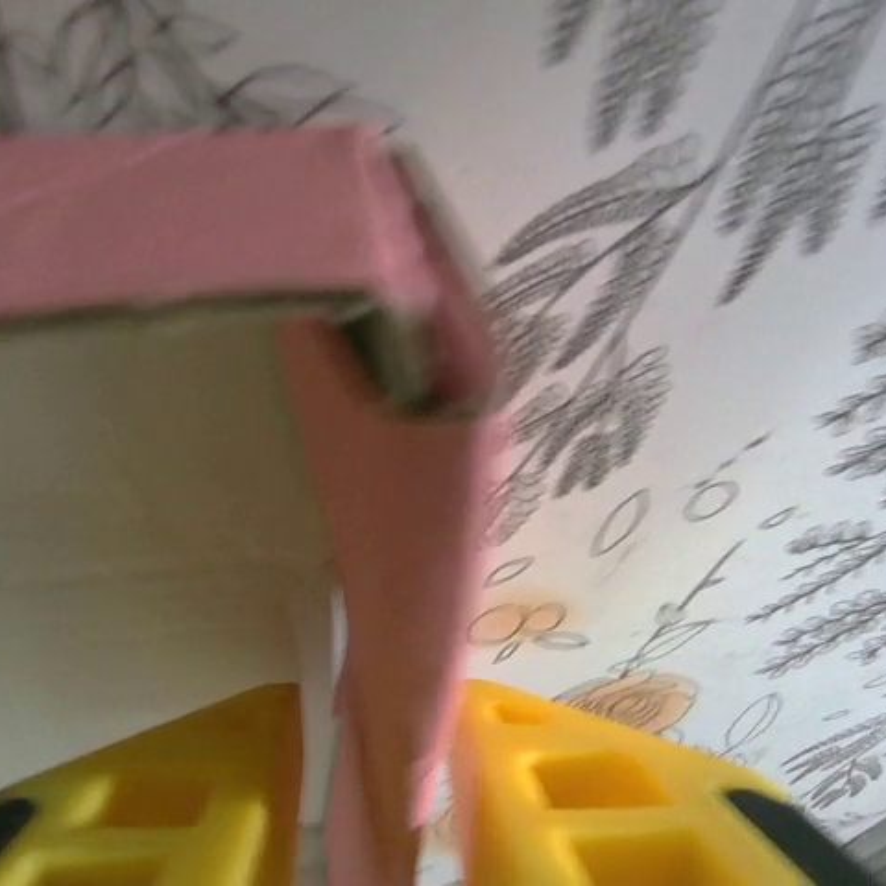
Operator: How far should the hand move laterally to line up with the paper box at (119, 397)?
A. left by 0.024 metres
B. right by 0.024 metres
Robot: A. left by 0.024 metres
